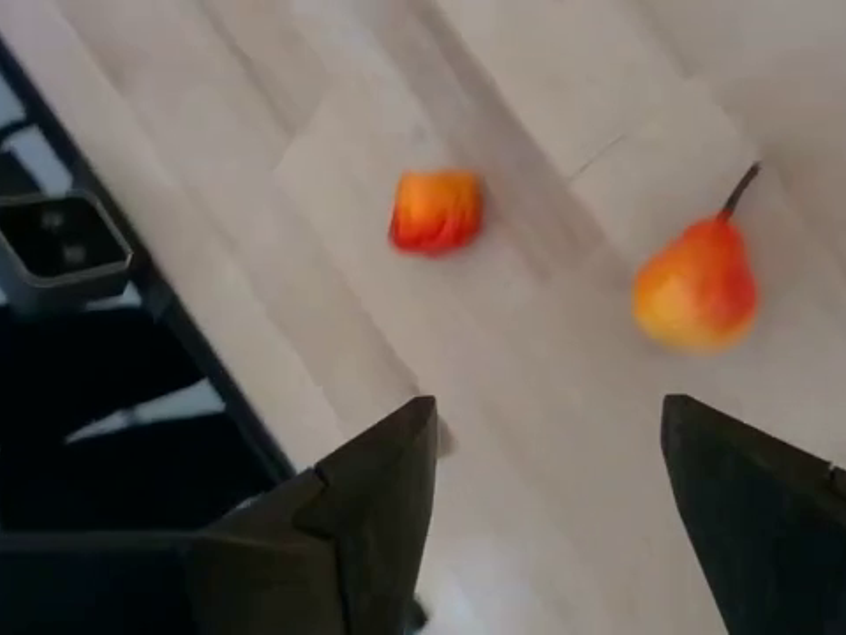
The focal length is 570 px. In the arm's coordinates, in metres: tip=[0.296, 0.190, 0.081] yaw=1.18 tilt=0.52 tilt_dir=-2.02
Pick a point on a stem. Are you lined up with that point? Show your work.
Stem: at (755, 170)
Going straight down, the gripper lands at: (630, 335)
Offset right in the image ≈ 0.022 m
Offset up in the image ≈ 0.043 m
Image right, in the arm's axes = (cos(yaw), sin(yaw)) = (cos(1.18), sin(1.18)) = (0.381, 0.925)
Image up, in the arm's axes = (-sin(yaw), cos(yaw)) = (-0.925, 0.381)
Move = offset right × image right + offset up × image up = 0.022 × (0.381, 0.925) + 0.043 × (-0.925, 0.381) = (-0.031, 0.037) m
Target = tip + move = (0.296, 0.190) + (-0.031, 0.037) = (0.265, 0.227) m
Length of the move = √((-0.031)² + 0.037²) = 0.048 m
Lined up (within 0.02 m)? 0.048 ≥ 0.02, so no
